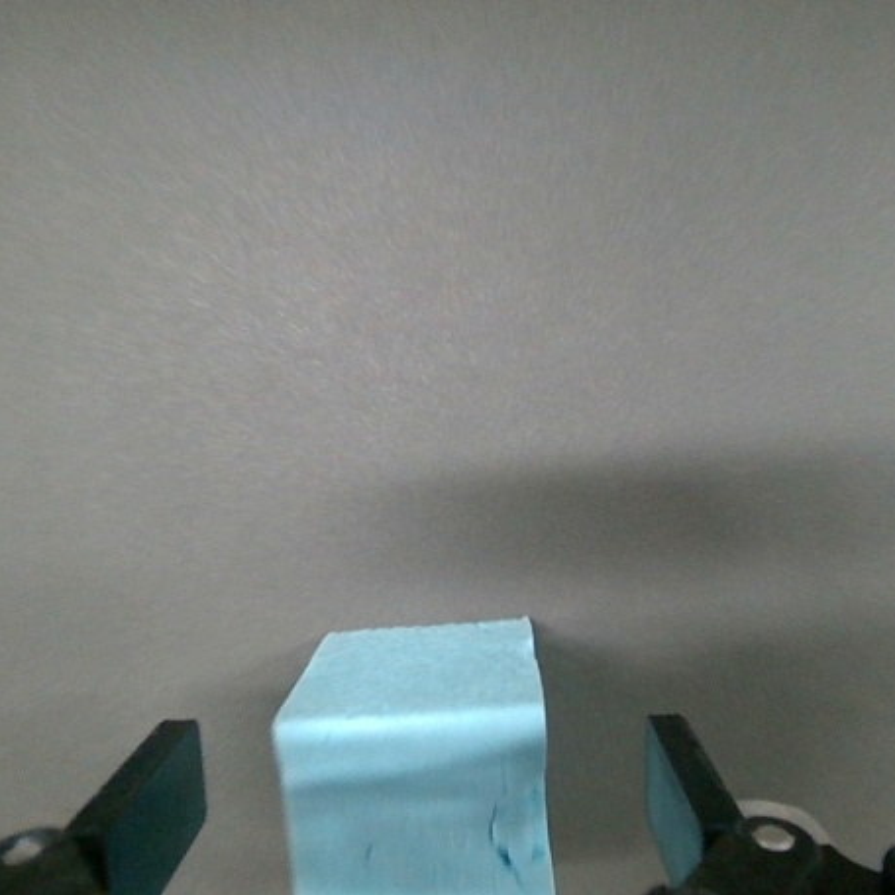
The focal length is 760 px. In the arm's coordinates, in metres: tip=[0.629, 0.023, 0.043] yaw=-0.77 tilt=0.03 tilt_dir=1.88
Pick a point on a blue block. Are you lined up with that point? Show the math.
Blue block: at (411, 731)
Spot straight below the gripper: (427, 767)
Gap right in the image ~ -0.002 m
Gap up in the image ~ 0.012 m
Image right, in the arm's axes = (cos(yaw), sin(yaw)) = (cos(-0.77), sin(-0.77)) = (0.718, -0.696)
Image up, in the arm's axes = (-sin(yaw), cos(yaw)) = (0.696, 0.718)
Move = gap right * image right + gap up * image up = -0.002 * (0.718, -0.696) + 0.012 * (0.696, 0.718) = (0.007, 0.010) m
New position = tip + move = (0.629, 0.023) + (0.007, 0.010) = (0.636, 0.033) m
Distance to move = sqrt(0.007**2 + 0.010**2) = 0.012 m
Lined up (within 0.02 m)? 0.012 < 0.02, so yes
